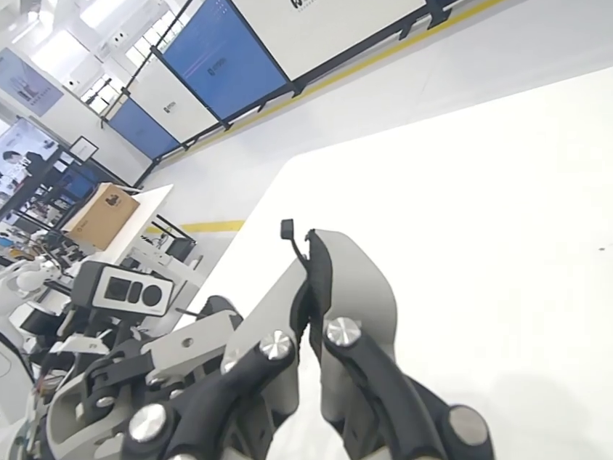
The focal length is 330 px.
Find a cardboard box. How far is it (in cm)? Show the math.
Pixel: (94, 227)
Opposite edges: (80, 244), (121, 189)
Apparent size = sqrt((121 - 80)^2 + (244 - 189)^2) = 69 px
Actual size ≈ 30.8 cm
Distance = focal length * actual size / apparent size = 330 * 30.8 / 69 = 147.3 cm
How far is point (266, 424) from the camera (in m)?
0.086
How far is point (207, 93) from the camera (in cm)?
357.6
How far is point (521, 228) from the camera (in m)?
0.295
